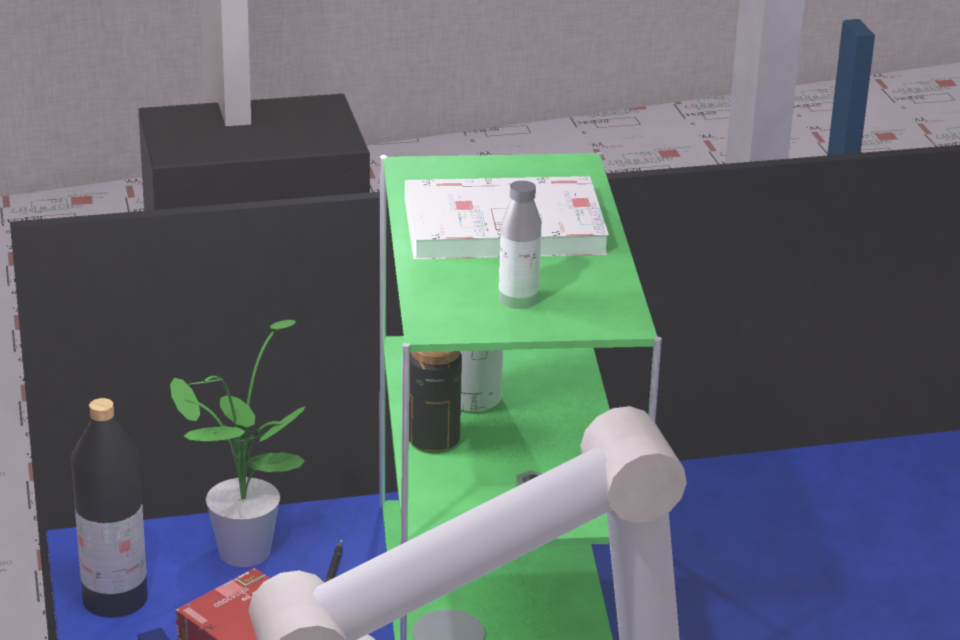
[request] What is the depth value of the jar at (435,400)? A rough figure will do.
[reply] ~2.8 m.
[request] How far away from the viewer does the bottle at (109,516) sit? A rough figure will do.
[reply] ~2.9 m.
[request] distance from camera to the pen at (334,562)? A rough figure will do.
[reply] ~3.1 m.
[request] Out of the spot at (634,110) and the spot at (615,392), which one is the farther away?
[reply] The spot at (634,110).
